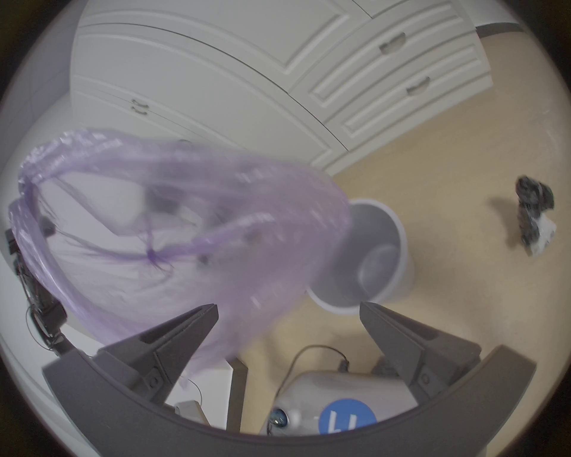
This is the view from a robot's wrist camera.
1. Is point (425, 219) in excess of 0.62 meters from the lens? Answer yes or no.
No
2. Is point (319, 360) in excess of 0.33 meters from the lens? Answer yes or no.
Yes
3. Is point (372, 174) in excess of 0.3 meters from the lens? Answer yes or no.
Yes
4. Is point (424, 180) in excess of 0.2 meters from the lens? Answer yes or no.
Yes
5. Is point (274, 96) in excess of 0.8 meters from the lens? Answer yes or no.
No
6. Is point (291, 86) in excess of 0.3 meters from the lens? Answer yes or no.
Yes
